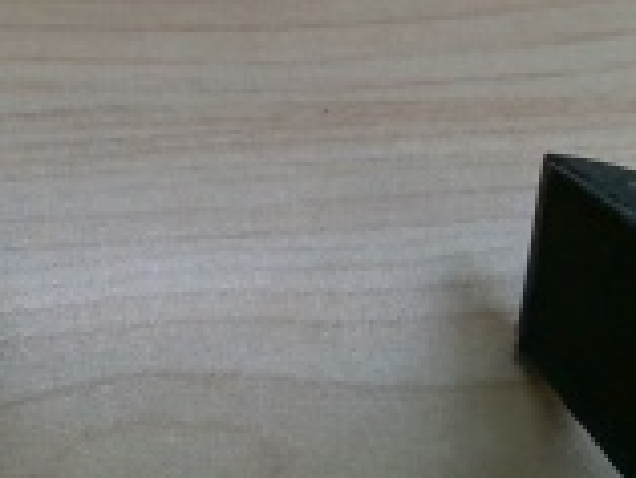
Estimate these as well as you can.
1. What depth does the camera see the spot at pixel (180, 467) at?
roughly 9.8cm
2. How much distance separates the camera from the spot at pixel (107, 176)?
roughly 11.0cm
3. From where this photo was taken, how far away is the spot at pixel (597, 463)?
roughly 10.7cm
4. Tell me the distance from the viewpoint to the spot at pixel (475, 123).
roughly 12.2cm
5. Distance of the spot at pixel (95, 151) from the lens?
roughly 11.1cm
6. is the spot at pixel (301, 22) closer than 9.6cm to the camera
nope
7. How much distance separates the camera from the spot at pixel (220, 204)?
roughly 11.1cm
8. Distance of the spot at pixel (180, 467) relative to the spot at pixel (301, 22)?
roughly 6.3cm
